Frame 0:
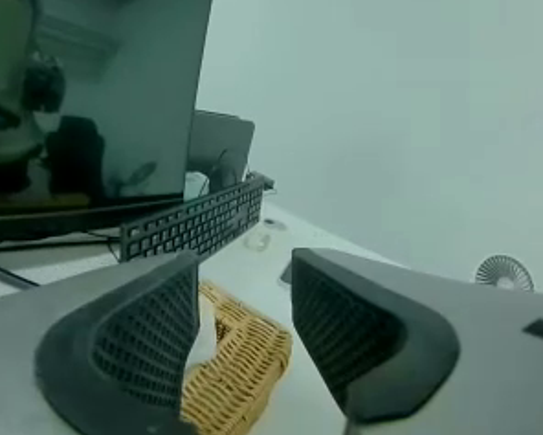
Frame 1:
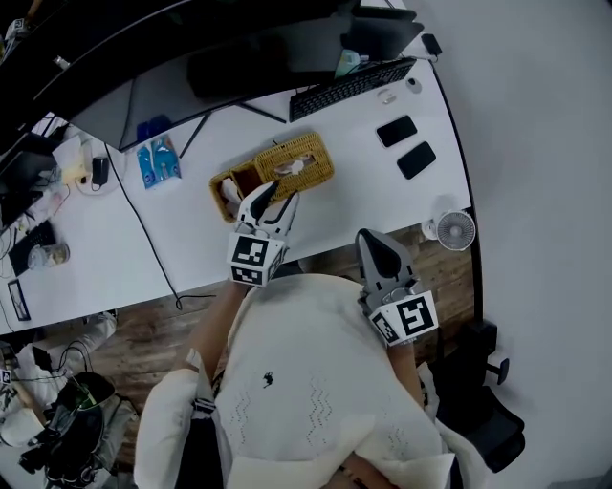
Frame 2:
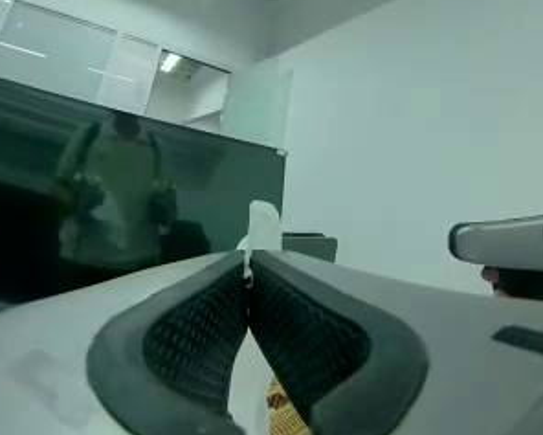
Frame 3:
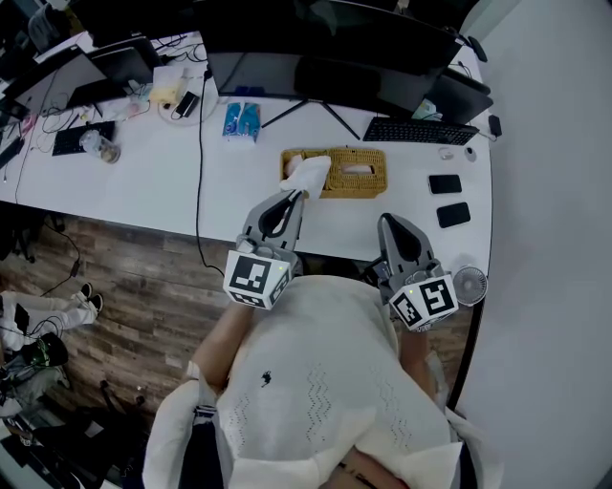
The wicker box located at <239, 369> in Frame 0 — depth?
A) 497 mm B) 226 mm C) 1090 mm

B) 226 mm

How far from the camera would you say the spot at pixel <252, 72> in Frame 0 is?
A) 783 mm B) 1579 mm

B) 1579 mm

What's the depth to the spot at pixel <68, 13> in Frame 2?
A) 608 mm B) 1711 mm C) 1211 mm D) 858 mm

B) 1711 mm

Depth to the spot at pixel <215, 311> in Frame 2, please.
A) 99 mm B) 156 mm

A) 99 mm

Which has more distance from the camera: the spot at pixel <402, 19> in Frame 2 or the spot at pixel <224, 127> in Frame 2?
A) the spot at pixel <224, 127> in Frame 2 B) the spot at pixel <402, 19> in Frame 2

A) the spot at pixel <224, 127> in Frame 2

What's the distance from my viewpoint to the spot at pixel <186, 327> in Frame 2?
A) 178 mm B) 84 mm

B) 84 mm

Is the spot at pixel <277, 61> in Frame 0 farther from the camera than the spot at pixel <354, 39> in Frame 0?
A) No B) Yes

B) Yes

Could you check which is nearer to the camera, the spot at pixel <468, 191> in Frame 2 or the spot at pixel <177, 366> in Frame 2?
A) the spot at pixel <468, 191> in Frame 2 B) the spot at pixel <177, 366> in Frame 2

B) the spot at pixel <177, 366> in Frame 2

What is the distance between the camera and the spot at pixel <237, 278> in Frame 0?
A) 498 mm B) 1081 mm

A) 498 mm

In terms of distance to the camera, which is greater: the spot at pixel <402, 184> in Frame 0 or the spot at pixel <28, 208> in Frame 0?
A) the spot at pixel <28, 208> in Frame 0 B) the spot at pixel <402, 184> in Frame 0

B) the spot at pixel <402, 184> in Frame 0

